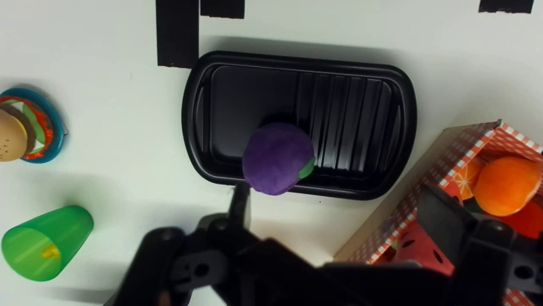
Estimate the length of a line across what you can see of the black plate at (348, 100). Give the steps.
Actual size ≈ 25.7 cm
Edges: (182, 116), (414, 135)
Size in pixels = √((414 − 182)² + (135 − 116)²) = 233 px
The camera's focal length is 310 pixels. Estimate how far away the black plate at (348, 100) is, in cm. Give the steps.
Depth = focal length × actual size ÷ size in pixels = 310 × 25.7 ÷ 233 = 34.2 cm
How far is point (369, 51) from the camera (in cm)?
34.2
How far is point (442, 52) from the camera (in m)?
0.34
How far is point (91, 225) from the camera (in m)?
0.45
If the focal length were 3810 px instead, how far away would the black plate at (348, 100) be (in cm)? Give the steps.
Depth = focal length × actual size ÷ size in pixels = 3810 × 25.7 ÷ 233 = 420.2 cm
